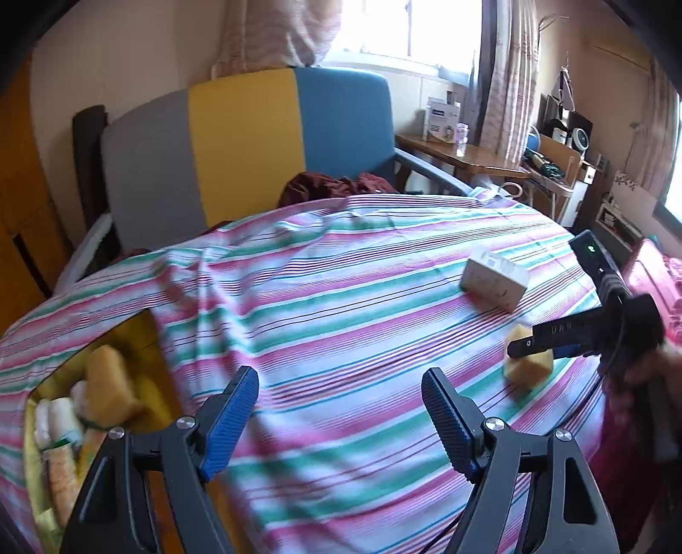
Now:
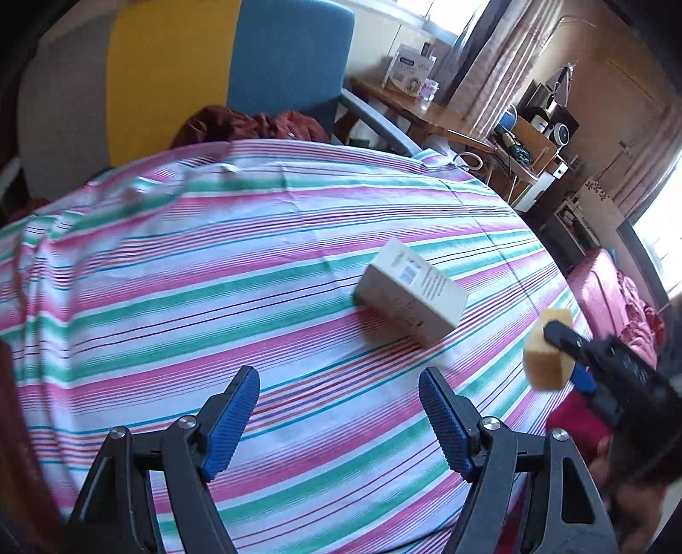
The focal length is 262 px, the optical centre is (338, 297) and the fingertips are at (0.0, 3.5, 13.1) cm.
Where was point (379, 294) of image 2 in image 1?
[476, 279]
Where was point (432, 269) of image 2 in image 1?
[504, 259]
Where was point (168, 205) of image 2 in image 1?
[317, 239]
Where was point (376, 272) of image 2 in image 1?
[472, 263]
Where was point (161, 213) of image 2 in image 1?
[313, 244]
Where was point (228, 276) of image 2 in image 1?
[378, 279]
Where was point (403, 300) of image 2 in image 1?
[492, 278]
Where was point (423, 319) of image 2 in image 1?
[506, 288]
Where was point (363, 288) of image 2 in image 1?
[466, 277]
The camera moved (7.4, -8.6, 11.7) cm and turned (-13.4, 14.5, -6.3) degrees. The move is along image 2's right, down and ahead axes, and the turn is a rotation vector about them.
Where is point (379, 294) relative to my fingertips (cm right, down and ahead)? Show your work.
Match in image 1: (476, 279)
Lens distortion: large, but it mostly cancels out here
Corrected for the turn = (476, 279) rotated by (13.4, -14.5, 6.3) degrees = (407, 231)
Parallax in y = 231 - 294 = -63 px
Pixels from centre = 231 - 297 = -66 px
Depth = (focal length * move down - pixels from centre * move ahead) / parallax = (262 * (-8.6) - (-66) * 11.7) / (-63) = (-2253.2 - (-772.2)) / (-63) = -1481 / (-63) = 23.5 cm
Right of the camera = (x - centre x) * depth / focal length = (379 - 338) * 23.5 / 262 = 3.7 cm
Down from the camera = (y - centre y) * depth / focal length = (294 - 297) * 23.5 / 262 = -0.3 cm
From the fingertips = (right, down, depth) - fingertips = (3.7, -0.3, 23.5) - (0.0, 3.5, 13.1) = (3.7, -3.8, 10.4) cm
Between the fingers? no
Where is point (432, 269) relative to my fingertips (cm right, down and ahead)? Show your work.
Match in image 1: (504, 259)
Lens distortion: large, but it mostly cancels out here
Corrected for the turn = (504, 259) rotated by (13.4, -14.5, 6.3) degrees = (434, 216)
Parallax in y = 216 - 269 = -53 px
Pixels from centre = 216 - 297 = -81 px
Depth = (focal length * move down - pixels from centre * move ahead) / parallax = (262 * (-8.6) - (-81) * 11.7) / (-53) = (-2253.2 - (-947.7)) / (-53) = -1305.5 / (-53) = 24.6 cm
Right of the camera: about 9.2 cm
Down from the camera: about -2.8 cm
From the fingertips = (right, down, depth) - fingertips = (9.2, -2.8, 24.6) - (0.0, 3.5, 13.1) = (9.2, -6.3, 11.5) cm
Between the fingers? no
